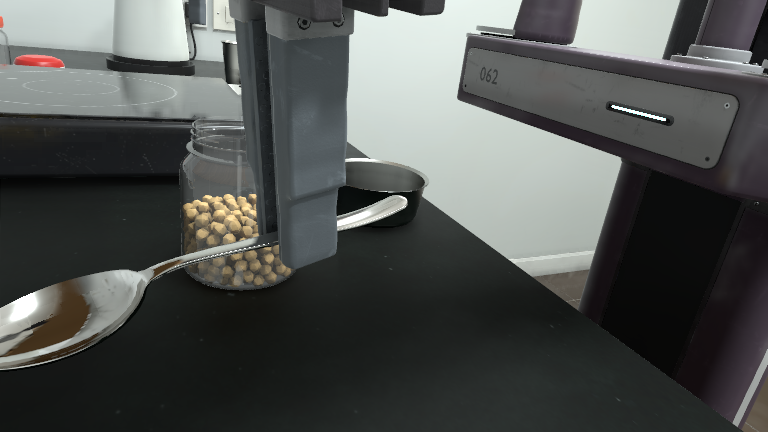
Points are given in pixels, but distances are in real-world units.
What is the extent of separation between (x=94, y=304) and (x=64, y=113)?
321mm

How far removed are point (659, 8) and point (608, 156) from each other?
63.1 centimetres

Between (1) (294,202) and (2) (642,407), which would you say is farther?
(2) (642,407)

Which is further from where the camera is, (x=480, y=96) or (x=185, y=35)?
(x=185, y=35)

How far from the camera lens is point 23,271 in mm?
319

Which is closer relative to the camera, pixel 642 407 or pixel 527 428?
pixel 527 428

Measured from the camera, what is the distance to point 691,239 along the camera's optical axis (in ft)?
2.085

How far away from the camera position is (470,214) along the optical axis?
2078 mm

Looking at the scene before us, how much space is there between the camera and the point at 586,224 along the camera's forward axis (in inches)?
94.56

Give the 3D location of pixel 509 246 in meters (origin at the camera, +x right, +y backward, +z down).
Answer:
(0.557, -2.243, 0.135)

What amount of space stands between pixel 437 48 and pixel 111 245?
1.539 meters

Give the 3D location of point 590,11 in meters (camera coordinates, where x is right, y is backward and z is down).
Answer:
(0.792, -1.939, -0.784)

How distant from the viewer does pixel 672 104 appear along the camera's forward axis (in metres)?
0.383

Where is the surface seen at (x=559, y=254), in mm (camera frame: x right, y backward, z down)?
(831, -2392, 182)

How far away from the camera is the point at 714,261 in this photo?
2.005ft

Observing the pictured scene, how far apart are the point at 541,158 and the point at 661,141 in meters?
1.796

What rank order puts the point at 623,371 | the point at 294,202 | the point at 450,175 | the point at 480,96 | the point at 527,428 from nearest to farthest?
the point at 294,202, the point at 527,428, the point at 623,371, the point at 480,96, the point at 450,175

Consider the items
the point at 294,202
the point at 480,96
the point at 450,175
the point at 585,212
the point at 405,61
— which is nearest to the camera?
the point at 294,202

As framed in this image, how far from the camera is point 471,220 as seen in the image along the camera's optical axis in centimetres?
209.3

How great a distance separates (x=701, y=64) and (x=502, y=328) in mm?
405

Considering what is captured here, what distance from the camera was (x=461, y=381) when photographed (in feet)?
0.891

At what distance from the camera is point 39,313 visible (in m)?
0.186

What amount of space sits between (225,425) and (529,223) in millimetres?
2140
